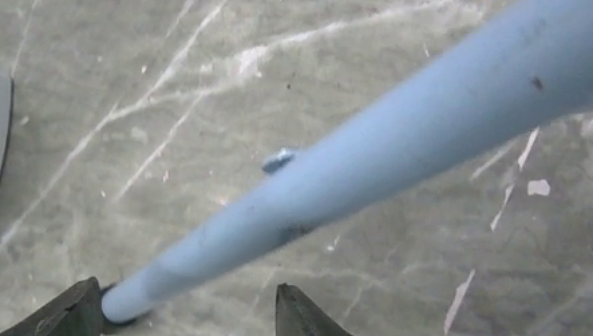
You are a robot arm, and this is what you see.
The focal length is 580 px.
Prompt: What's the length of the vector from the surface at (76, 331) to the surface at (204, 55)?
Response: about 16.1 cm

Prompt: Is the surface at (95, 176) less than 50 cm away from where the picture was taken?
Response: yes

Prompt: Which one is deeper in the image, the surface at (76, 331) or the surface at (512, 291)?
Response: the surface at (512, 291)

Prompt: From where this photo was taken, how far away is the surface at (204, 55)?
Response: about 25.2 cm

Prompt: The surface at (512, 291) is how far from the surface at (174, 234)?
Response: about 12.9 cm

